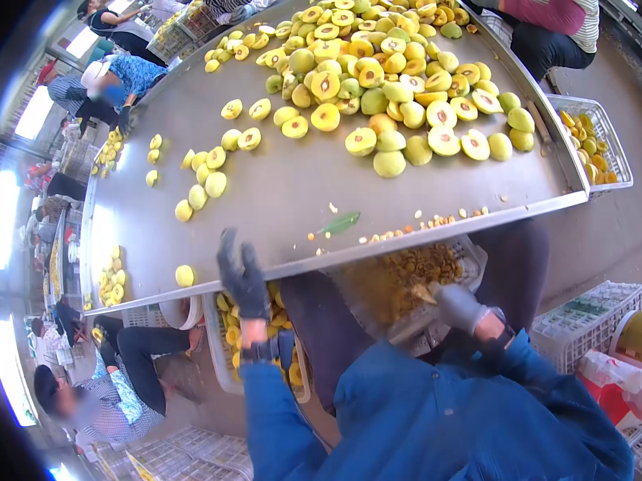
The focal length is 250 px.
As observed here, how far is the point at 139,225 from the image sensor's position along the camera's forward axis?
30.29 inches

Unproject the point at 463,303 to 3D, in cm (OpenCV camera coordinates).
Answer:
(24.1, 10.8, 36.1)

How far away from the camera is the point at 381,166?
0.454 metres

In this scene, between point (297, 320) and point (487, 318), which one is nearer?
point (487, 318)

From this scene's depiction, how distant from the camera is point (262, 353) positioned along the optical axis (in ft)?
1.175

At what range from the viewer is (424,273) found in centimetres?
68.3

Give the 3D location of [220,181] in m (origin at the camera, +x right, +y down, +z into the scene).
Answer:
(-0.272, -0.157, 0.610)

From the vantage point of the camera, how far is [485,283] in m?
0.390

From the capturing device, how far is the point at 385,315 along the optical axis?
714mm

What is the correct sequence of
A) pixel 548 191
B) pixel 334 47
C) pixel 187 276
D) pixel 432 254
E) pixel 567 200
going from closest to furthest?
pixel 567 200 → pixel 548 191 → pixel 334 47 → pixel 187 276 → pixel 432 254

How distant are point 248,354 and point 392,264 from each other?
1.700ft

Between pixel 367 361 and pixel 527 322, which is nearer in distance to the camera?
pixel 527 322

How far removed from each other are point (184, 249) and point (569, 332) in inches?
45.04

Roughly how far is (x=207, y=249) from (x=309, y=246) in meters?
0.311

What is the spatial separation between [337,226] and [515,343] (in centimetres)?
39.7

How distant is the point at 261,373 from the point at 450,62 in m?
0.748

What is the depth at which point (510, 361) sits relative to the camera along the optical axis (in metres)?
0.267

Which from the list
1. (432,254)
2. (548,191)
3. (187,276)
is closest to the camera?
(548,191)

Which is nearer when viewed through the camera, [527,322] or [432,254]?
[527,322]

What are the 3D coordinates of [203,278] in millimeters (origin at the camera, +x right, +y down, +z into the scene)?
(-330, 102, 631)

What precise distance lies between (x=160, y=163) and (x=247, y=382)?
2.811 feet

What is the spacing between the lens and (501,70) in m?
0.406

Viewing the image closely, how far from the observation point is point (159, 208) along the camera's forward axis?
735 mm
